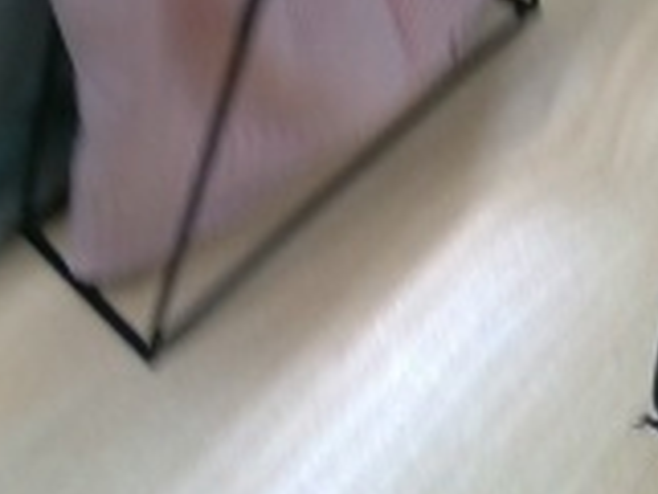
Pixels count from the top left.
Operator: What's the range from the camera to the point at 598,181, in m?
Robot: About 0.297 m from the camera.
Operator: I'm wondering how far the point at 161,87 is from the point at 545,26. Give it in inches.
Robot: Approximately 6.9 in.
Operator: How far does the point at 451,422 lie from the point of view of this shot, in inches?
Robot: 10.1 in.
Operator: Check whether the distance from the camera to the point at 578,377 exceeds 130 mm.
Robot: yes
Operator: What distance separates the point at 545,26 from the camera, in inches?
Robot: I'd estimate 13.0 in.
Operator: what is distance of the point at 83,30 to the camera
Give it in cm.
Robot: The camera is 18.4 cm from the point at 83,30.
